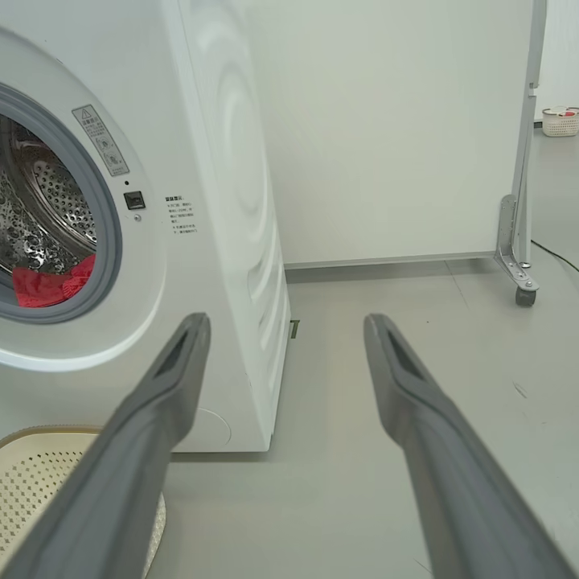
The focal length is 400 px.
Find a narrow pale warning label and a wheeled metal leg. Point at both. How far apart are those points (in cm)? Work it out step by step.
Narrow pale warning label: at (88, 117), depth ≈ 40.9 cm
Wheeled metal leg: at (509, 207), depth ≈ 92.7 cm
Offset in the image plane ≈ 75.1 cm
Depth offset = 92.7 − 40.9 = 51.8 cm
Total distance = √(offset in the image plane² + depth offset²) = √(75.1² + 51.8²) = 91.2 cm
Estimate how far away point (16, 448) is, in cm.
57.9
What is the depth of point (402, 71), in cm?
82.2
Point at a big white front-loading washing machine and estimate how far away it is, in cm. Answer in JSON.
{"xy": [48, 119], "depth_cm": 41.7}
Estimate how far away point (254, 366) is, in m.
0.58
